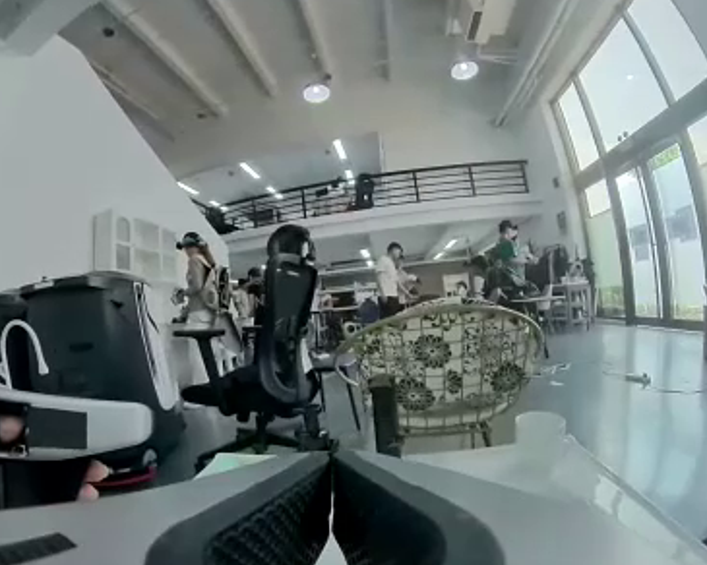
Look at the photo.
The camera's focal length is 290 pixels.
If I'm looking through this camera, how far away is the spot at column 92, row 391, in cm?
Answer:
96.7 cm.
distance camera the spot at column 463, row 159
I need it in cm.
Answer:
570.9 cm.
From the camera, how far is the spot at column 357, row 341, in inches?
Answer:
23.9 in.
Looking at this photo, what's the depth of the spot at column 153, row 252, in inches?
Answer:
107.6 in.
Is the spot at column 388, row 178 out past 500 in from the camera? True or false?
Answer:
False.
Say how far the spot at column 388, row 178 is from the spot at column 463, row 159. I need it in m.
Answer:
1.622 m.
